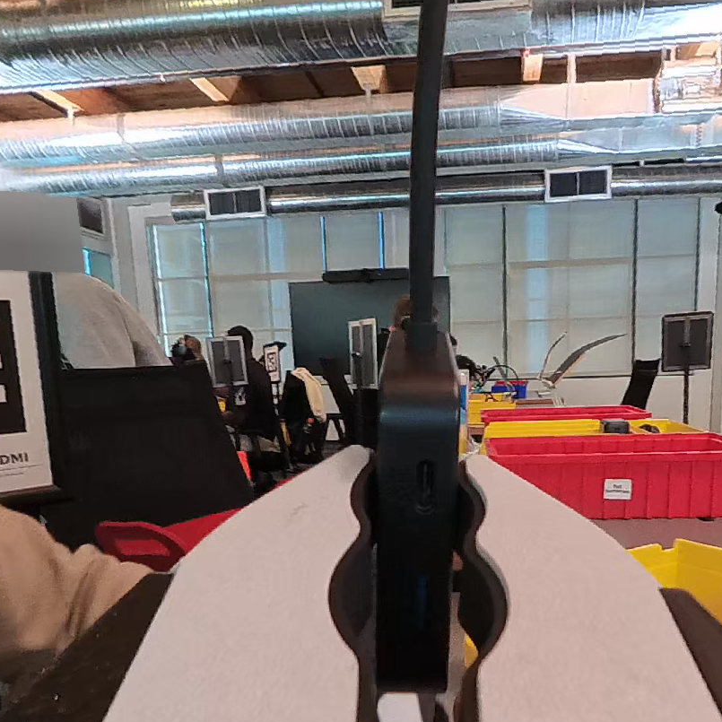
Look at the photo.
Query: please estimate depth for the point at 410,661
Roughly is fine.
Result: Roughly 12cm.
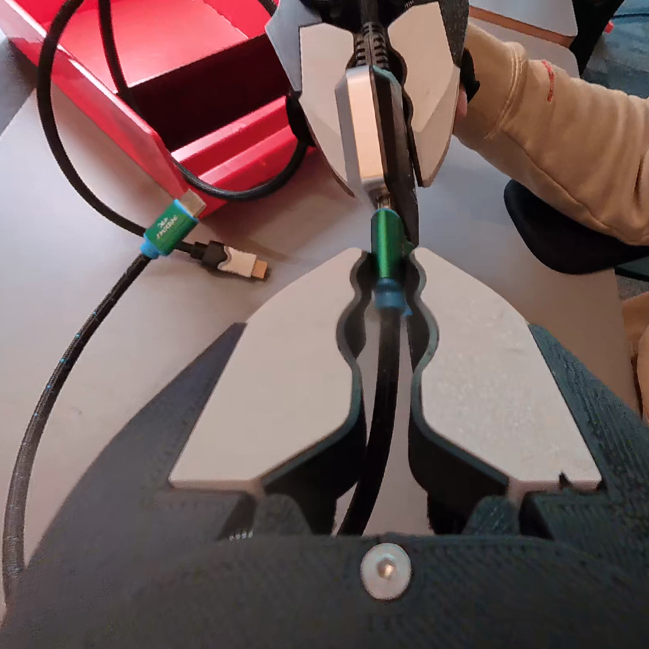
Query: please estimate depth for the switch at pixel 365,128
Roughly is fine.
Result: Roughly 13cm.
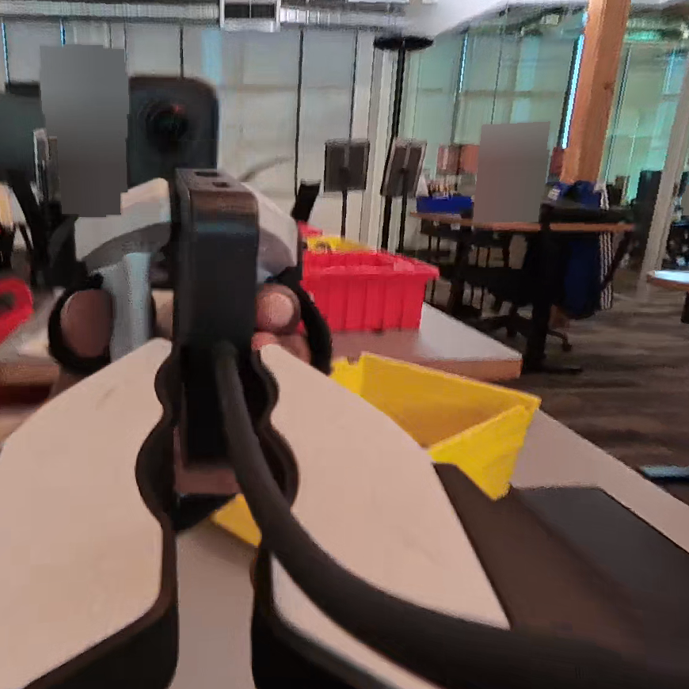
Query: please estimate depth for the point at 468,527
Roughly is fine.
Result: Roughly 9cm.
